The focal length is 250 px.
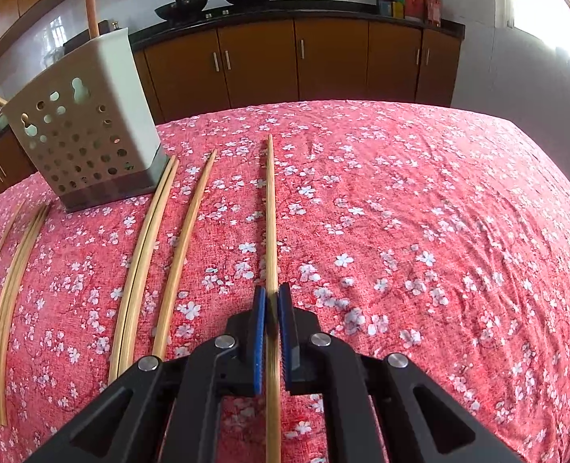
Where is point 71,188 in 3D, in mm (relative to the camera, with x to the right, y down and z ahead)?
(-206, -42, 171)

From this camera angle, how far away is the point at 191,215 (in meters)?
0.166

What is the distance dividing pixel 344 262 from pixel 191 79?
1.286m

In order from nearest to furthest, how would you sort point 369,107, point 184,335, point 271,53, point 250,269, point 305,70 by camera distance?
point 184,335 < point 250,269 < point 369,107 < point 271,53 < point 305,70

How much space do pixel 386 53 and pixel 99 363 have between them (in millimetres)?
1616

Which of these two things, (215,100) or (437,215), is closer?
(437,215)

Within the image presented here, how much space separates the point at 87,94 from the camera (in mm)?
114

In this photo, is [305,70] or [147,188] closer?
[147,188]

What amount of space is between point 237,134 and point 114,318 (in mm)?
210

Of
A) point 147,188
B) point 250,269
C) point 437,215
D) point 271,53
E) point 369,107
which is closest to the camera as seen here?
point 250,269

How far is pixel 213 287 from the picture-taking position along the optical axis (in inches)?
5.31

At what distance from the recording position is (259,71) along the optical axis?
3.540 feet

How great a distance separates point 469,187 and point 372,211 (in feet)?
0.390

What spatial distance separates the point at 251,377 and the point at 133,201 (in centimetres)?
19.2

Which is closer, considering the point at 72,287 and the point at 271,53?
the point at 72,287

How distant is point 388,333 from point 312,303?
44mm

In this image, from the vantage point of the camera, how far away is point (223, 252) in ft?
0.496

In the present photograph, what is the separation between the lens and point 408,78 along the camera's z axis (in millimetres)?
1191

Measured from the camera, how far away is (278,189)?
18.7cm

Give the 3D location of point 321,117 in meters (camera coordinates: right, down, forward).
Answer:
(0.044, -0.134, 0.269)

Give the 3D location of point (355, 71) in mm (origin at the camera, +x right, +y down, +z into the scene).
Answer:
(407, -892, 1146)

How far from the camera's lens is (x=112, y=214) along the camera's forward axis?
0.182 metres

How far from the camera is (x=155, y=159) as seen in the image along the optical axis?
0.194 meters
